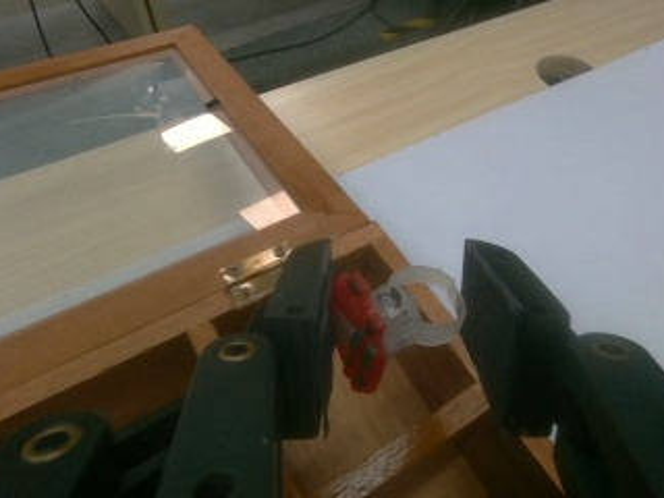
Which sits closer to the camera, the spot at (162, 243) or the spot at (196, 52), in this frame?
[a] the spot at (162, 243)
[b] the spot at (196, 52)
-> [a]
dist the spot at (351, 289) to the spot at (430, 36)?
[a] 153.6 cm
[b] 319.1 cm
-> [a]
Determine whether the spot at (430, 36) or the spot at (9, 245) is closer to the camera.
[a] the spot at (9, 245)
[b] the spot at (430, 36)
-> [a]
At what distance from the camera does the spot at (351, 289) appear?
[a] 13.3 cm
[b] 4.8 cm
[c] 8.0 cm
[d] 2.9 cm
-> [c]
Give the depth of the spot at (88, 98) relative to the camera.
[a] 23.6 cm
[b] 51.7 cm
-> [a]
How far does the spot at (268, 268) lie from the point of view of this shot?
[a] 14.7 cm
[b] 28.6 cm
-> [a]
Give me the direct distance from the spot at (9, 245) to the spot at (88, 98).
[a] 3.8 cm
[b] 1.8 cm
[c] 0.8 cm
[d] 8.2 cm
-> [d]
